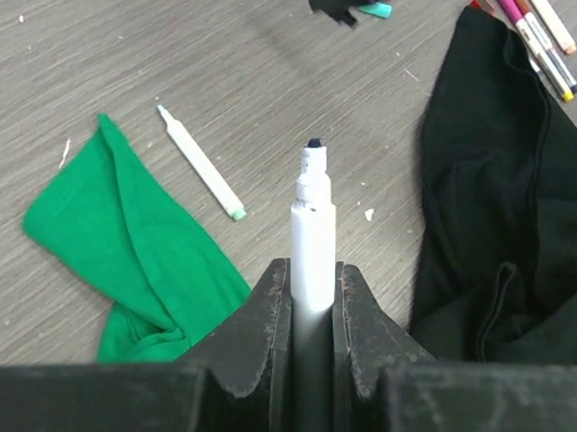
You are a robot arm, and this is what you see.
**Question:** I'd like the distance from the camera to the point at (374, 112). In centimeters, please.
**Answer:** Approx. 48 cm

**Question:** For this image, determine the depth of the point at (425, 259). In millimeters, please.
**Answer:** Approx. 435 mm

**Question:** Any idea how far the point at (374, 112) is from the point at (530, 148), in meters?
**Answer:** Approx. 0.15 m

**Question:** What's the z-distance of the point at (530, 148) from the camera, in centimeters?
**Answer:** Approx. 48 cm

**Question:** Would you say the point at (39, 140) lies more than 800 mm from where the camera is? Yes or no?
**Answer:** No

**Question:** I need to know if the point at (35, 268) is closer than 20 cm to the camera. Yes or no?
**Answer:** No

